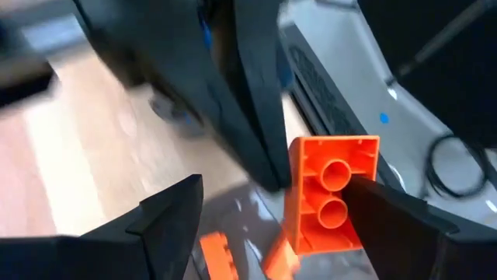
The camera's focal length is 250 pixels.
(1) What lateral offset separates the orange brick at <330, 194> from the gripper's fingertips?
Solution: Right: 2.3cm.
